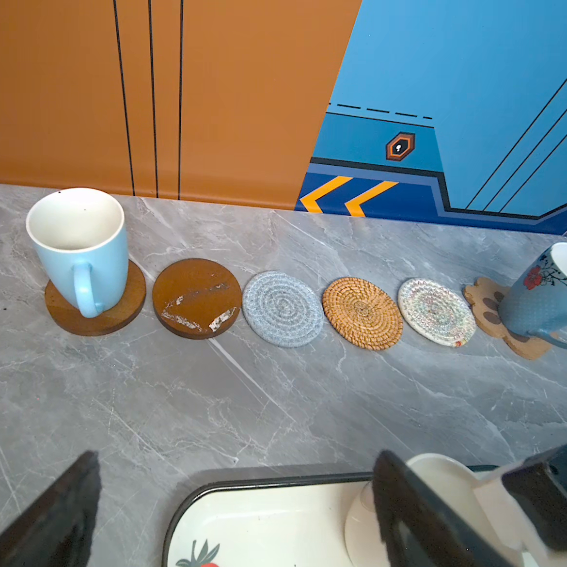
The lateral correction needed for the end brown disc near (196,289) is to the left.
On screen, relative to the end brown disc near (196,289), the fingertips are lower.
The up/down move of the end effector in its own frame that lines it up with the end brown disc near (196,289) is 9.7 cm down.
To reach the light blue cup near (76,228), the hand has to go left.
